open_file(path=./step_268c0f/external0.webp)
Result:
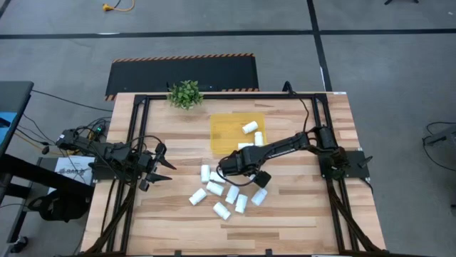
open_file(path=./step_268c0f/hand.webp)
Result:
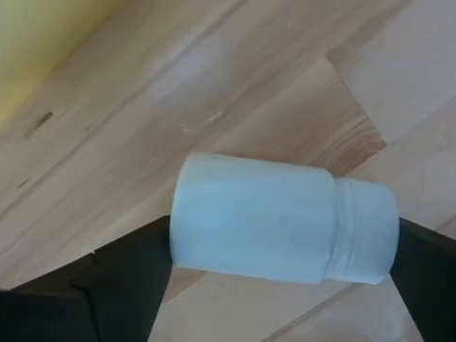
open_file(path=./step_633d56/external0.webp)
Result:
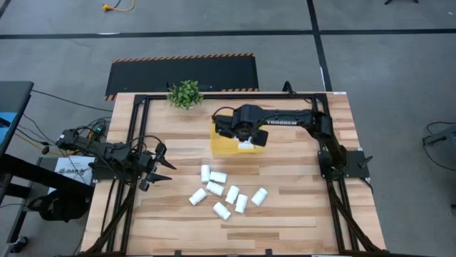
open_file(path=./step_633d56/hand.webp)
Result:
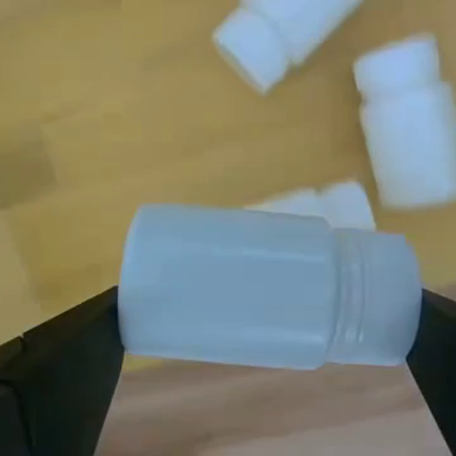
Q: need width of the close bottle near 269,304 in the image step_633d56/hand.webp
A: The close bottle near 269,304 in the image step_633d56/hand.webp measures 0.037 m across.
